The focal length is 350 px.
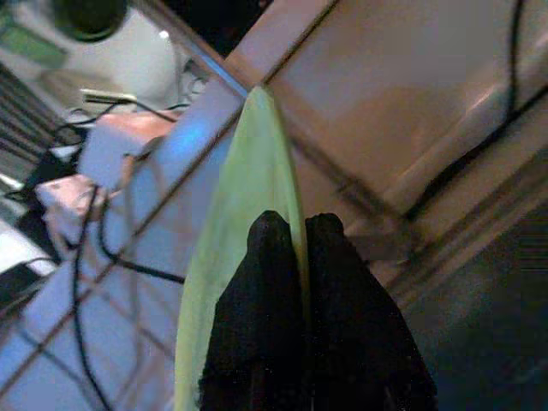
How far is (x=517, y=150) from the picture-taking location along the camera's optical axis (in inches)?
11.02

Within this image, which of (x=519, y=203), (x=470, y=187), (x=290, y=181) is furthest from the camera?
(x=470, y=187)

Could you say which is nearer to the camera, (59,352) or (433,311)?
(433,311)

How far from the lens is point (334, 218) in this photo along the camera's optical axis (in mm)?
87

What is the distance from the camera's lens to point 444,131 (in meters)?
0.33

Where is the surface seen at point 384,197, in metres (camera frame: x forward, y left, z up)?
(0.341, -0.113, 0.005)

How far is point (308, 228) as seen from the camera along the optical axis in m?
0.08

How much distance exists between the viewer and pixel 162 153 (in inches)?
12.59

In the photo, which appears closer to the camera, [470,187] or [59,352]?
[470,187]

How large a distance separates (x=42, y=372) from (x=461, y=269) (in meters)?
0.45

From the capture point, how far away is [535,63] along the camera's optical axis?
0.30 m

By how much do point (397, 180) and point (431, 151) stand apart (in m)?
0.04

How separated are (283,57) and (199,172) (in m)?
0.13

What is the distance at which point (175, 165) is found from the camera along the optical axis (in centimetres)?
32.5

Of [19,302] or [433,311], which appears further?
[19,302]

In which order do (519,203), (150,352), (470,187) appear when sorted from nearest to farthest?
(519,203) < (470,187) < (150,352)

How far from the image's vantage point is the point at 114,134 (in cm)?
29.1

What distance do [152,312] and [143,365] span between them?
0.07 meters

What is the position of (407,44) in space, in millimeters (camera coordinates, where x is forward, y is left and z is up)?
(305, -123, 142)

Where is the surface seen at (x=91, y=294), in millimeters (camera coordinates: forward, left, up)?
(355, 188, -96)

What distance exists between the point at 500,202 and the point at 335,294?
0.26 m

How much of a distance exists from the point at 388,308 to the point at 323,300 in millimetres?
12

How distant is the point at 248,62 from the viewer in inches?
11.50
